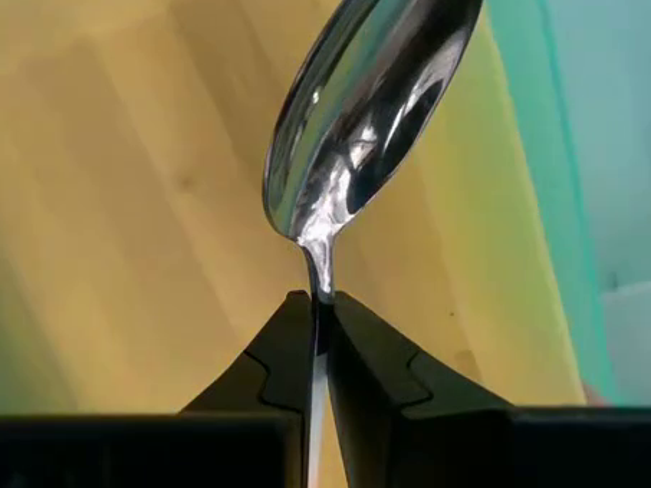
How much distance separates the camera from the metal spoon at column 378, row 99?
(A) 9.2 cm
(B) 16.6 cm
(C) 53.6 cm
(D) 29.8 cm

(A)

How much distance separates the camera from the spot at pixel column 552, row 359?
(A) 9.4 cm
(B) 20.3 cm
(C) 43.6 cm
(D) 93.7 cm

(B)

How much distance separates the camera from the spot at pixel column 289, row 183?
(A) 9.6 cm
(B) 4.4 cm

(A)

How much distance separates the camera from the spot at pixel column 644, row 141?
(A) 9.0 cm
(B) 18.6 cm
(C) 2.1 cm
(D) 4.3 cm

(B)

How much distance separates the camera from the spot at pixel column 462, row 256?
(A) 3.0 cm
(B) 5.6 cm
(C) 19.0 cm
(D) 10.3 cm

(C)

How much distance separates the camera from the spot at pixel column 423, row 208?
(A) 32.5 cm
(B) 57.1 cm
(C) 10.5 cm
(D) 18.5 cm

(D)

